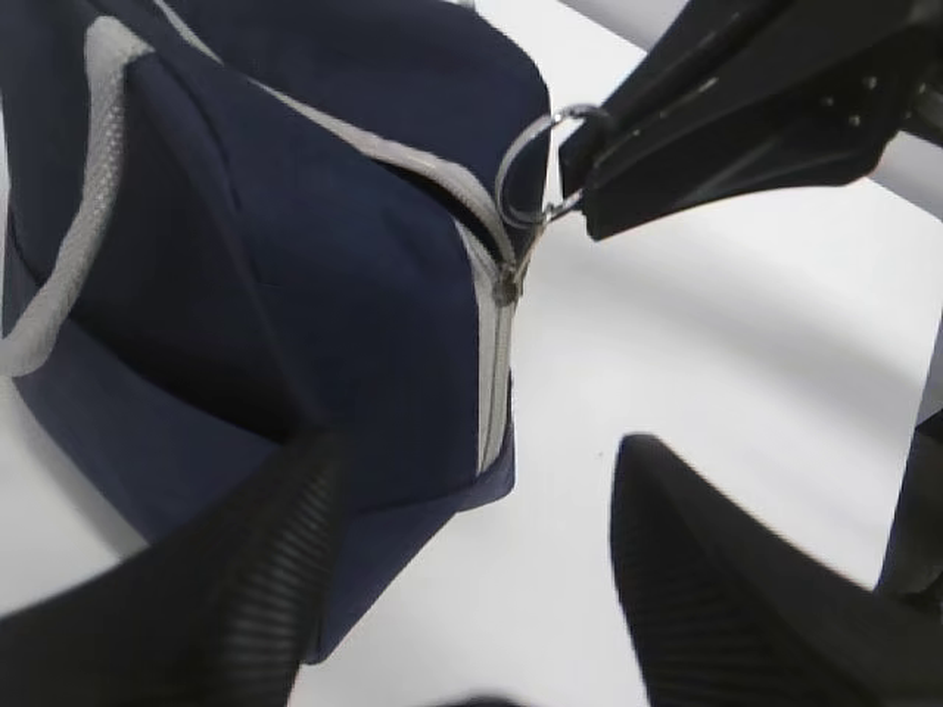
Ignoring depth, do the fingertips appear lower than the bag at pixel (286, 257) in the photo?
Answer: Yes.
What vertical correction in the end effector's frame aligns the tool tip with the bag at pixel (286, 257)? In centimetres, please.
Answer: It's 2.8 centimetres up.
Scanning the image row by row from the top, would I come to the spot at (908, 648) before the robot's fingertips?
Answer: No.
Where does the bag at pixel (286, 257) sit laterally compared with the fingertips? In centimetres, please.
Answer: It comes to 4.6 centimetres to the left.
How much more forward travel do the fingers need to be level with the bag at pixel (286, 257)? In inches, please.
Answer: It's 2.5 inches.
